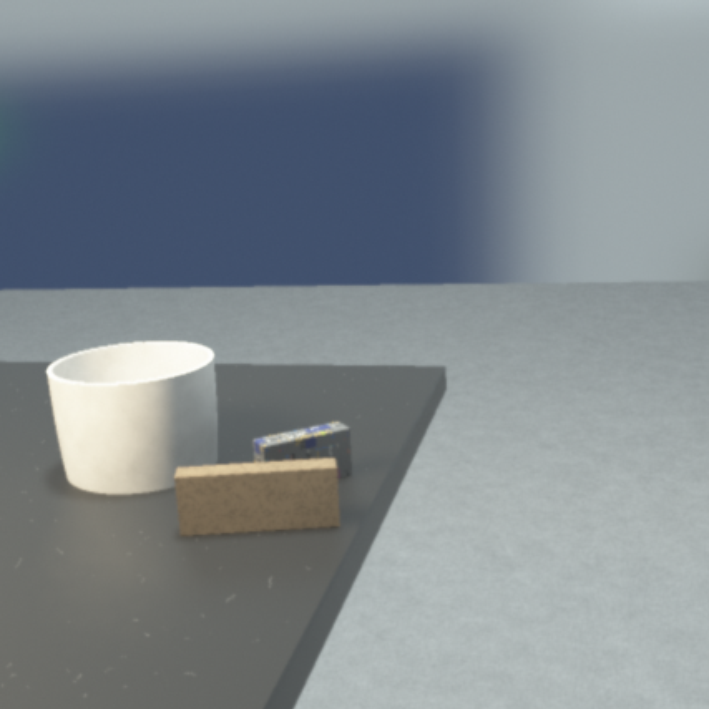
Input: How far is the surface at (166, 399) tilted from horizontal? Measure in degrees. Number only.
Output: 89
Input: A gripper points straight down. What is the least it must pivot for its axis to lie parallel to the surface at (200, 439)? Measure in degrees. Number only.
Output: 4
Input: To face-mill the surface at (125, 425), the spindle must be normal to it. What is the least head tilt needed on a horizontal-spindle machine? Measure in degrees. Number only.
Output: 2
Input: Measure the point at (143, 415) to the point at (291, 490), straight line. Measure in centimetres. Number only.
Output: 14.7
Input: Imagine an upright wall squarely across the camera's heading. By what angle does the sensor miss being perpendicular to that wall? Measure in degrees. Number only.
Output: 76
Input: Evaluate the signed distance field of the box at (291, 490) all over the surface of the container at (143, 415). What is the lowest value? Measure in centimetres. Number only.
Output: 7.6
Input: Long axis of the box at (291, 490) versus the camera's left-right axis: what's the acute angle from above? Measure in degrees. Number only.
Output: 4
